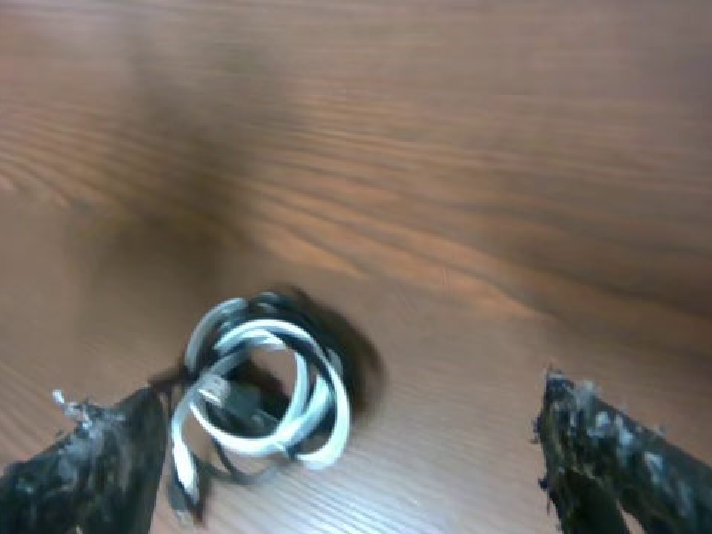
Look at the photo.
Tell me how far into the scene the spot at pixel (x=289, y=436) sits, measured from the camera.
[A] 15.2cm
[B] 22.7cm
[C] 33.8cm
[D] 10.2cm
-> B
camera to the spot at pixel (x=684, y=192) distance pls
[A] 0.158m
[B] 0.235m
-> B
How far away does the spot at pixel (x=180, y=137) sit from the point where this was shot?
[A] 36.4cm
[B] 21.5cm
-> A
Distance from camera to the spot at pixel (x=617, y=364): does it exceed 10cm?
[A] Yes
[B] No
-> A
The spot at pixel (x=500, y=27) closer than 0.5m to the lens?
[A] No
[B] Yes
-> B
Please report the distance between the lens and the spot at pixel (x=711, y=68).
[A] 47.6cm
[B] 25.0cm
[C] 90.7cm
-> B
